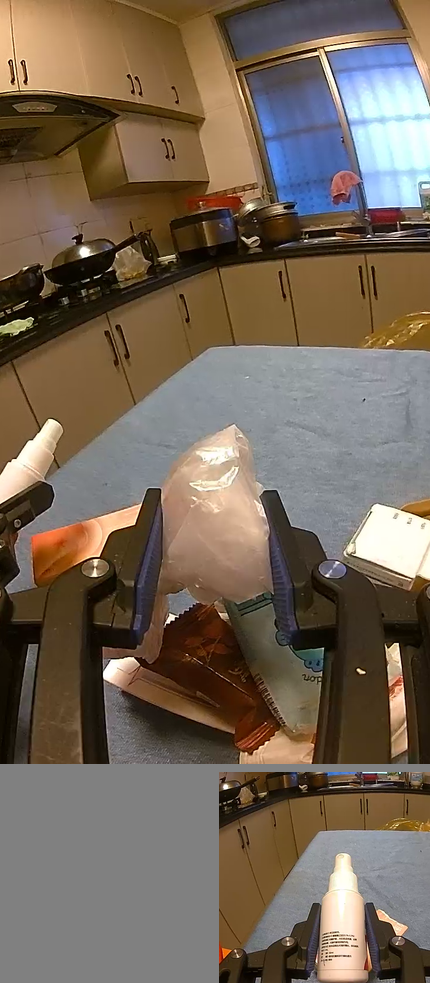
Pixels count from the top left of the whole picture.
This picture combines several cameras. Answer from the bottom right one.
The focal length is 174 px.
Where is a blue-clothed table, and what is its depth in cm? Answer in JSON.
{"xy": [415, 867], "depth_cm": 33.3}
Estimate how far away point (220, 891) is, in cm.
75.7
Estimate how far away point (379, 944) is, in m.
0.08
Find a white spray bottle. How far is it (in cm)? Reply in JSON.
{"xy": [343, 924], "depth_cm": 9.5}
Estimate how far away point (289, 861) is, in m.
1.67
